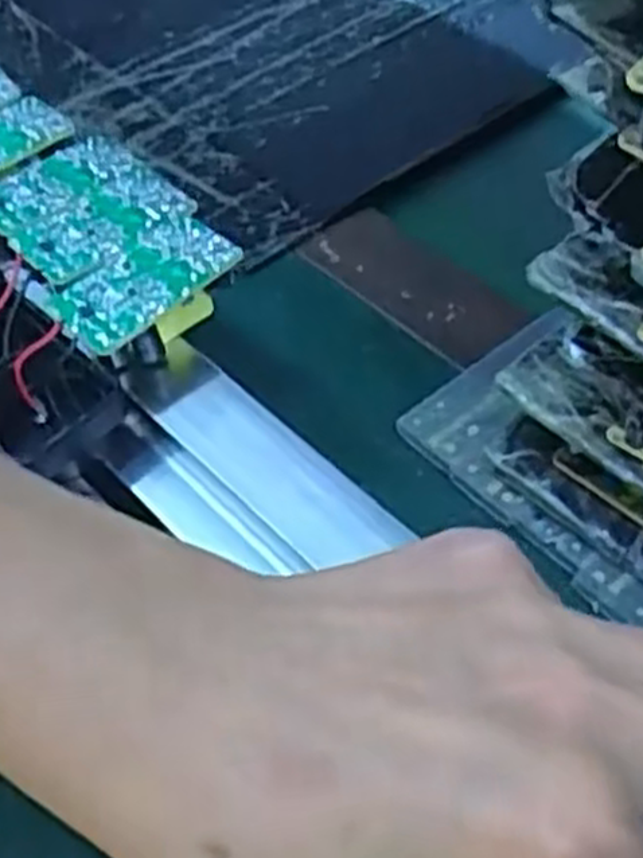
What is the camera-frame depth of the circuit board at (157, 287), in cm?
36.0
